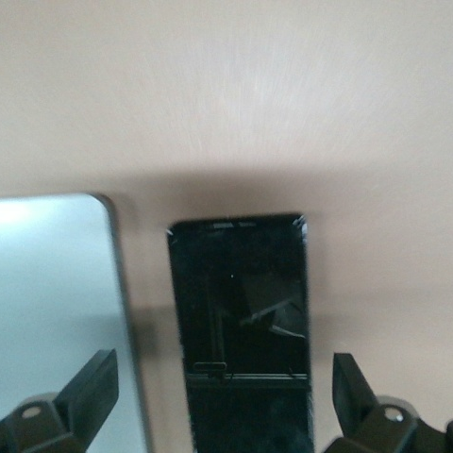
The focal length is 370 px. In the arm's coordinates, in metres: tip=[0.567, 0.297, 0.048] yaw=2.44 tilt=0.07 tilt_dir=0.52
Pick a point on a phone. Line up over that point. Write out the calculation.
Phone: pixel (239, 321)
Going straight down, the gripper lands at: (234, 326)
Error right in the picture ≈ 0.002 m
Error up in the picture ≈ 0.003 m
Picture right, in the arm's axes = (cos(yaw), sin(yaw)) = (cos(2.44), sin(2.44)) = (-0.764, 0.645)
Picture up, in the arm's axes = (-sin(yaw), cos(yaw)) = (-0.645, -0.764)
Move = error right × picture right + error up × picture up = 0.002 × (-0.764, 0.645) + 0.003 × (-0.645, -0.764) = (-0.003, -0.001) m
New position = tip + move = (0.567, 0.297) + (-0.003, -0.001) = (0.564, 0.296) m
Length of the move = √((-0.003)² + (-0.001)²) = 0.003 m
Lined up before the move (within 0.02 m)? 0.003 < 0.02, so yes
